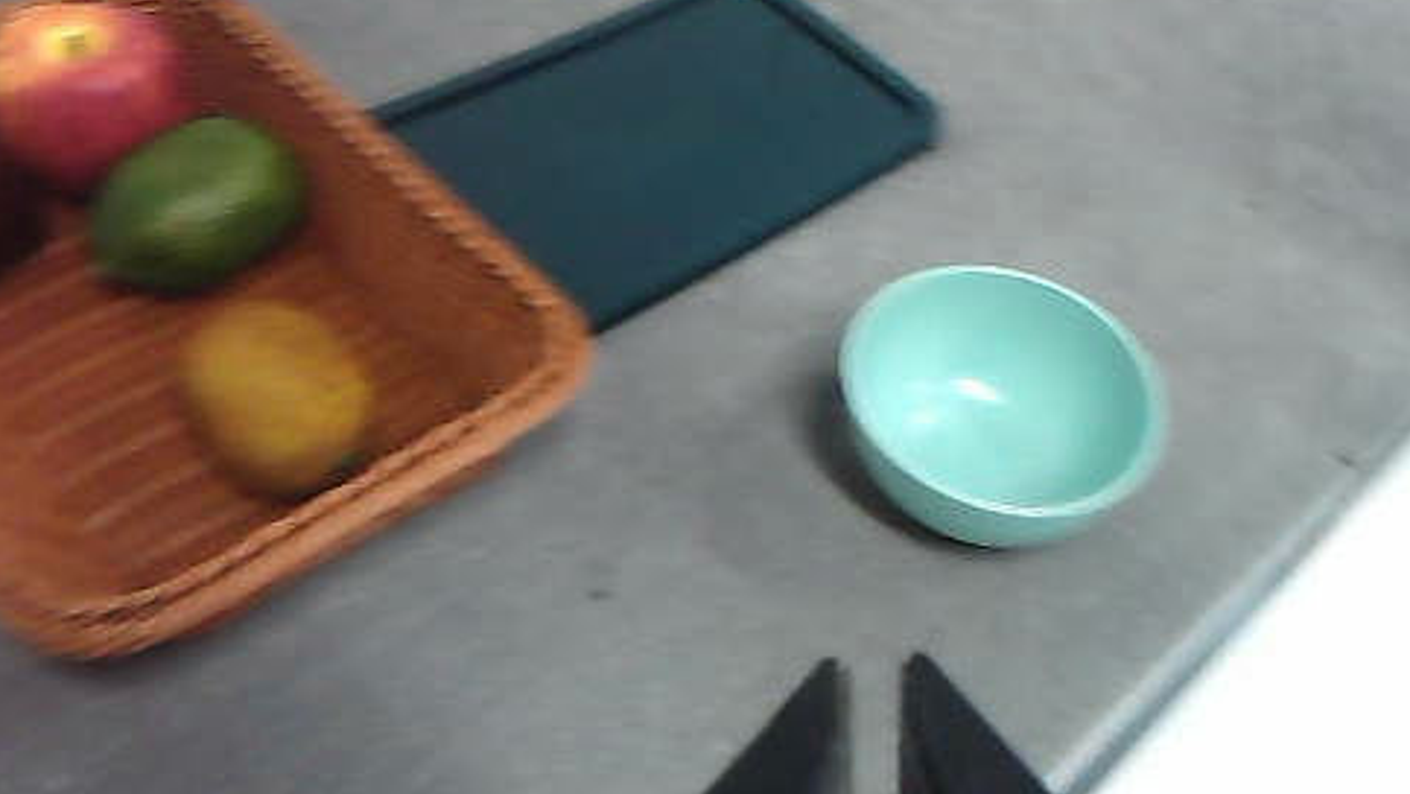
Q1. I'd like to know the width of the green fruit.
(a) 2.2 inches
(b) 9.8 inches
(c) 1.0 inches
(d) 4.6 inches
A1. (a)

Q2. Find the depth of the golden fruit.
(a) 31.6 inches
(b) 17.2 inches
A2. (b)

Q3. How far into the scene is the basket, counting from the camera?
(a) 8.6 inches
(b) 5.8 inches
(c) 12.8 inches
(d) 19.1 inches
A3. (d)

Q4. How far from the camera would you say the green fruit is?
(a) 61.4 inches
(b) 19.1 inches
(c) 10.6 inches
(d) 34.2 inches
A4. (b)

